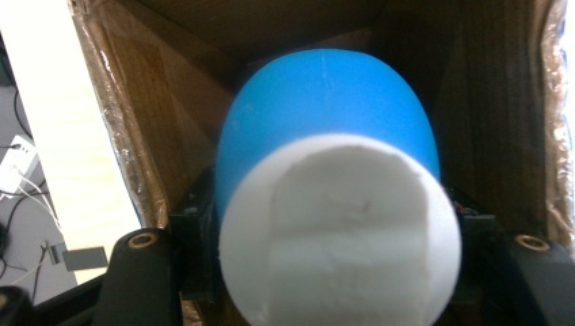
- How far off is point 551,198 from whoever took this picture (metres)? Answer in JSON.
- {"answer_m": 0.064}
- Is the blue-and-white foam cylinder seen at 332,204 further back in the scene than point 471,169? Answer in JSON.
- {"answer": false}
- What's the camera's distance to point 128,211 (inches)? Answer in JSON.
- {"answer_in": 11.0}
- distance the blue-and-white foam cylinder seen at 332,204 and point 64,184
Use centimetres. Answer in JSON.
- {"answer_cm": 31.9}
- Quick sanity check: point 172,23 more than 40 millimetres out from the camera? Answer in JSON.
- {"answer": true}
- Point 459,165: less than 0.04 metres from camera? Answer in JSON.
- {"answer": false}
